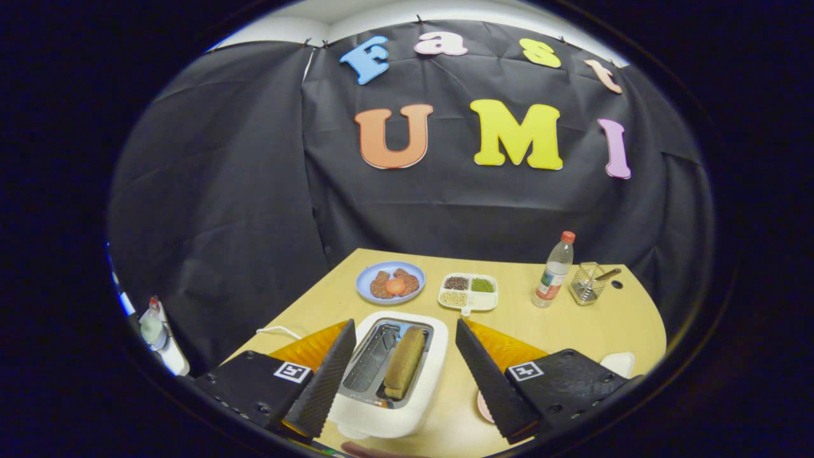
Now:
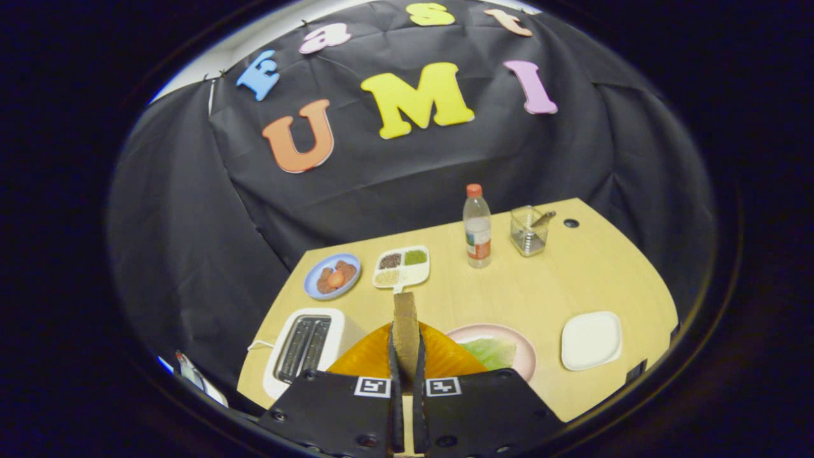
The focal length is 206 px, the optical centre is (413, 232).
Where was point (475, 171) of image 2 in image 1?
[547, 219]
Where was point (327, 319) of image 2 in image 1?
[422, 328]
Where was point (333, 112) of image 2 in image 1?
[434, 121]
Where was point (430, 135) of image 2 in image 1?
[518, 173]
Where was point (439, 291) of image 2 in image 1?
[502, 322]
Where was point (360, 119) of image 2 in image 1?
[459, 136]
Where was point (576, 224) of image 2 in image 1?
[620, 286]
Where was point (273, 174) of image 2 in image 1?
[351, 160]
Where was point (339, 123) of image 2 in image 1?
[437, 133]
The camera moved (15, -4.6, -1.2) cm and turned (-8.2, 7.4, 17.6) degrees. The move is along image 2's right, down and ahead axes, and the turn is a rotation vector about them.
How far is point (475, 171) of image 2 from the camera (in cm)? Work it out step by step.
Match in image 1: (547, 219)
Lens distortion: too large to triangulate
Estimated depth ≈ 73.4 cm
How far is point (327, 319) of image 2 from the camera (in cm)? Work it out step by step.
Match in image 1: (422, 328)
Lens distortion: too large to triangulate
Estimated depth ≈ 26.3 cm
